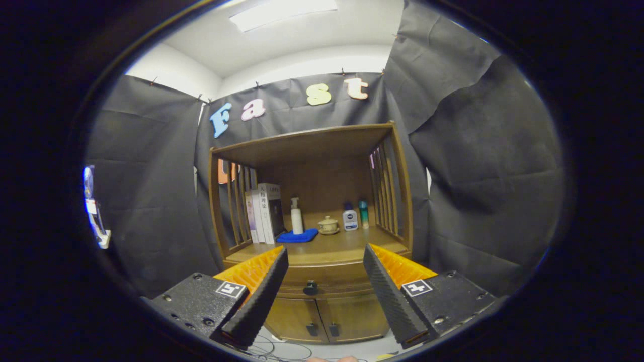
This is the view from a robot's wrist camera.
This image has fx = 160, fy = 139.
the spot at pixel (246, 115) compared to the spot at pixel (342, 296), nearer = The spot at pixel (342, 296)
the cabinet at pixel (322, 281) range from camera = 33 centimeters
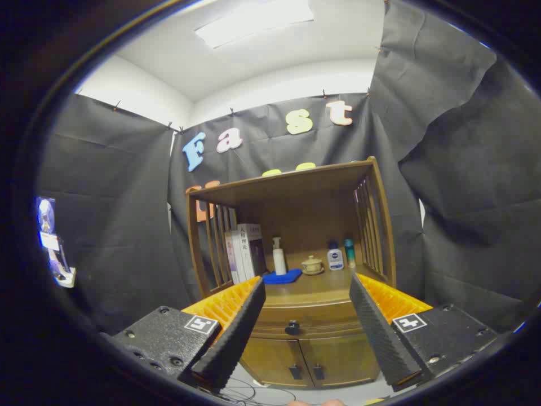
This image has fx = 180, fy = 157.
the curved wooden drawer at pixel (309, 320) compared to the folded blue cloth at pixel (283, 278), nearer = The curved wooden drawer
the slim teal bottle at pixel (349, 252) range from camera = 70 centimeters
